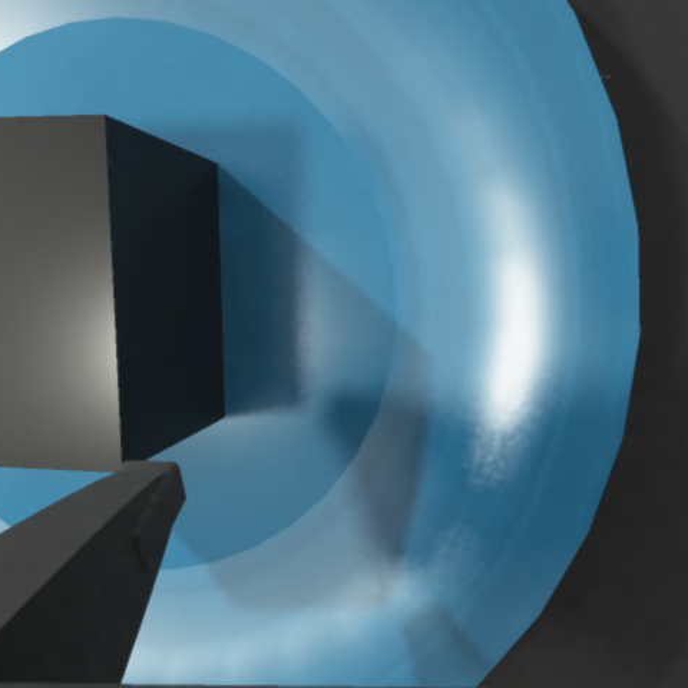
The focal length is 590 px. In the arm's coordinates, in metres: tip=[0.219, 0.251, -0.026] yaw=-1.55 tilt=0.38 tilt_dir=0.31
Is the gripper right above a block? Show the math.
Block: at (83, 293)
Going straight down, the gripper lands at: (487, 439)
Offset right in the picture ~ -0.067 m
Offset up in the picture ~ 0.030 m
Picture right, in the arm's axes = (cos(yaw), sin(yaw)) = (cos(-1.55), sin(-1.55)) = (0.021, -1.000)
Picture up, in the arm's axes = (-sin(yaw), cos(yaw)) = (1.000, 0.021)
Move = offset right * picture right + offset up * picture up = -0.067 * (0.021, -1.000) + 0.030 * (1.000, 0.021) = (0.029, 0.068) m
Goal = tip + move = (0.219, 0.251) + (0.029, 0.068) = (0.248, 0.319) m
Length of the move = sqrt(0.029**2 + 0.068**2) = 0.074 m
Lined up (within 0.02 m)? 0.074 >= 0.02, so no
